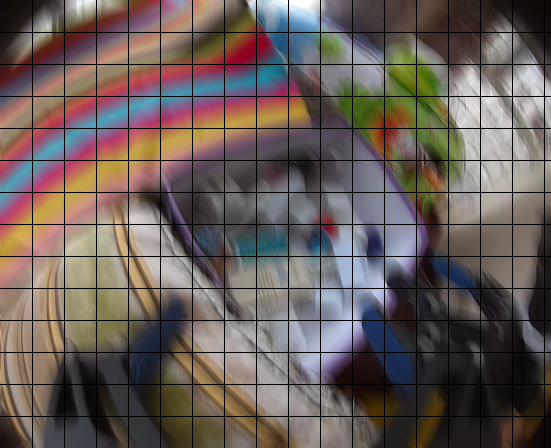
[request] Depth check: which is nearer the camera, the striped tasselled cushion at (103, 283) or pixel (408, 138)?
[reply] the striped tasselled cushion at (103, 283)
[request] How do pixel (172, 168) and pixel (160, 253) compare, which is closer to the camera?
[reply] pixel (160, 253)
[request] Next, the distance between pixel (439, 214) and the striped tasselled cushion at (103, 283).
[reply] approx. 178 centimetres
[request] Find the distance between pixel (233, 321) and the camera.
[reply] approx. 12 centimetres
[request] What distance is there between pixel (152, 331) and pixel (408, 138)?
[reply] approx. 47 centimetres
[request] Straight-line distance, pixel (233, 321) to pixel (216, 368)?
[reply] approx. 4 centimetres
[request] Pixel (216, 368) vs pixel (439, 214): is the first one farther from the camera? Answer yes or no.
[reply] no
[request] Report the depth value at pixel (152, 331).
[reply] approx. 7 centimetres
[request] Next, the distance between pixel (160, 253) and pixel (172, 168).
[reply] approx. 10 centimetres
